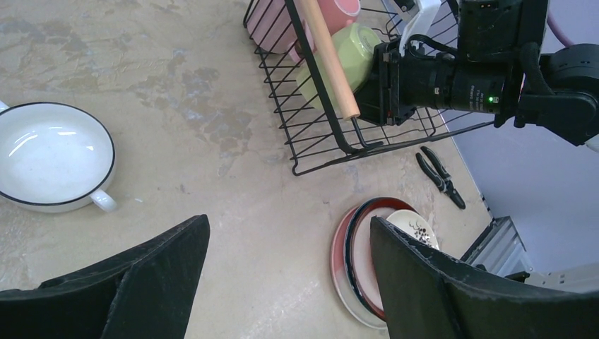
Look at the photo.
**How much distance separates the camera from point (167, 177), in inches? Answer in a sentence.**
From the viewpoint of this photo, point (167, 177) is 15.6 in away.

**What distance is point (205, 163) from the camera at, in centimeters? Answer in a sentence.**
Point (205, 163) appears at a camera distance of 42.5 cm.

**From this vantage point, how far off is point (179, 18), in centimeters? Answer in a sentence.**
The z-distance from the camera to point (179, 18) is 46.5 cm.

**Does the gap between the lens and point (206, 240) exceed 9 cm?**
yep

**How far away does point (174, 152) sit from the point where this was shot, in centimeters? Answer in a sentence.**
The distance between the lens and point (174, 152) is 40.9 cm.

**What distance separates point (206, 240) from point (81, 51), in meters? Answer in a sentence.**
The actual distance between point (206, 240) and point (81, 51) is close to 0.381 m.

